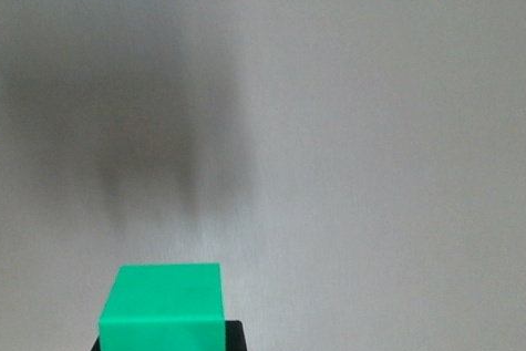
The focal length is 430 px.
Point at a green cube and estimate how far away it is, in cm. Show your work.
Location: (162, 319)
Edge pixels: (100, 345), (225, 342)
Size in the image = √((225 - 100)² + (345 - 342)²) = 125 px
True size ≈ 3.5 cm
Distance from the camera = focal length · true size / size in the image = 430 · 3.5 / 125 = 12.0 cm
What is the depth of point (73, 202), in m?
0.25
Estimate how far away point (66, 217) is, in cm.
24.7
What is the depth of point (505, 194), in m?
0.26
